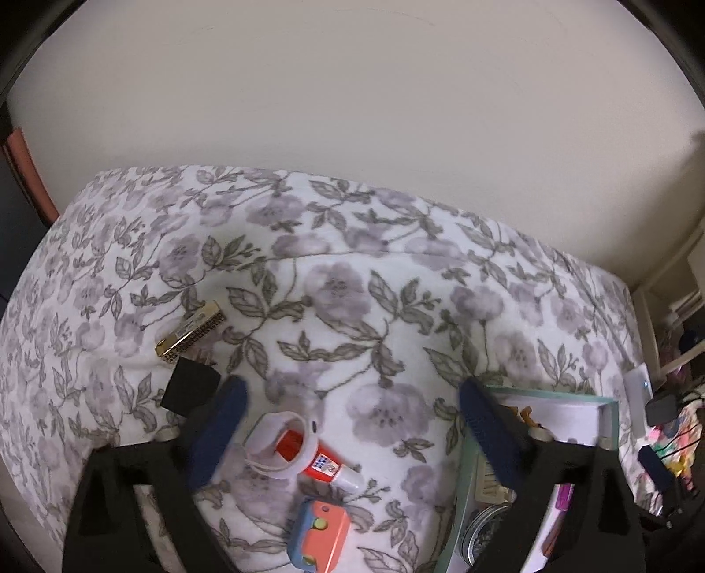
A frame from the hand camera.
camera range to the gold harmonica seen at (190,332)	22.5 cm.
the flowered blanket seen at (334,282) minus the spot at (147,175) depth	-10.0 cm.
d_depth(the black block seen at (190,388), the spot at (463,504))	3.2 cm.
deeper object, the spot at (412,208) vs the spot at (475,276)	The spot at (412,208).
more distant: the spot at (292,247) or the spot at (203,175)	The spot at (203,175).
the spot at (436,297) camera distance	28.3 cm.
